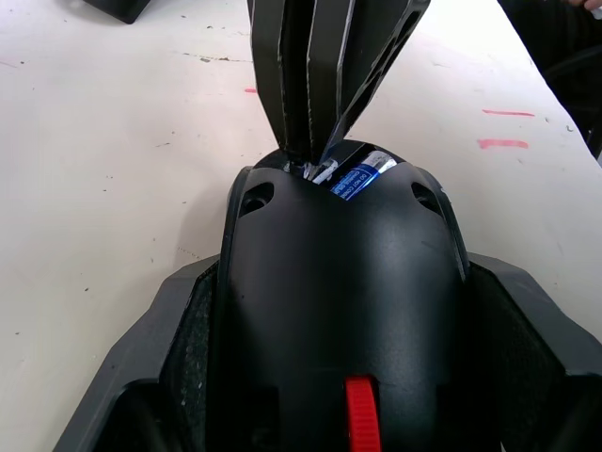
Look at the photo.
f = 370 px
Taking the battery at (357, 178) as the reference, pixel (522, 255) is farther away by 1.1 inches.
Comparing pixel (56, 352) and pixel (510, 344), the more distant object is pixel (56, 352).
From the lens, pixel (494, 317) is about 2.9 inches away.
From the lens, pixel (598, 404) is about 2.1 inches away.
